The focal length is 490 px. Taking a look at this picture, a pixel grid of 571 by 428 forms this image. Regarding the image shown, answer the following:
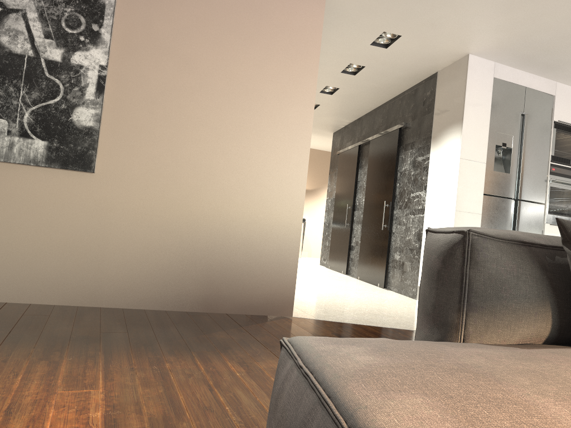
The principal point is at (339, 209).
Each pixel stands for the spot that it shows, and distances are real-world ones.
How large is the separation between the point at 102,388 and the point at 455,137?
12.9 feet

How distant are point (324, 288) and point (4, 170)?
3294 mm

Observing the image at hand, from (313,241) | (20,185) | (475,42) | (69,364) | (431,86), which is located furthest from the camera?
(313,241)

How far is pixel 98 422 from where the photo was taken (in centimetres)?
146

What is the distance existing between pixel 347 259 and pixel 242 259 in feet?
13.8

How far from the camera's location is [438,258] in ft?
4.59

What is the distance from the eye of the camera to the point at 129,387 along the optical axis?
5.82 feet

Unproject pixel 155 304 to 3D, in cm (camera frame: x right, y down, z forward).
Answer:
(-122, 63, 326)

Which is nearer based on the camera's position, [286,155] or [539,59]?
[286,155]

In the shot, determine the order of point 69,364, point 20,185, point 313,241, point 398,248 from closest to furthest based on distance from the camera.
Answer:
point 69,364 < point 20,185 < point 398,248 < point 313,241

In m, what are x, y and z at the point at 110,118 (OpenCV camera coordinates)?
(-1.49, -0.59, 3.20)

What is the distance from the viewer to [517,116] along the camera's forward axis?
505cm

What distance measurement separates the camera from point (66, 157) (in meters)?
3.09

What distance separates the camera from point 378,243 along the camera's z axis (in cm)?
635

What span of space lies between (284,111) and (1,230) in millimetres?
1942

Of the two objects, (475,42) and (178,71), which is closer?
(178,71)

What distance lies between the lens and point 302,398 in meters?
0.86

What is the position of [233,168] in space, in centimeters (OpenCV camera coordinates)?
(-74, -29, 342)

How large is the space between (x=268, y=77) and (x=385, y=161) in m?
3.18

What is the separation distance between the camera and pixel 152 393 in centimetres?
174

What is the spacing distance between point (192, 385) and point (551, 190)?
4539 mm

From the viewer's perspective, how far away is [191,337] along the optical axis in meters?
2.61

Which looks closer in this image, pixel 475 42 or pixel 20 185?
pixel 20 185
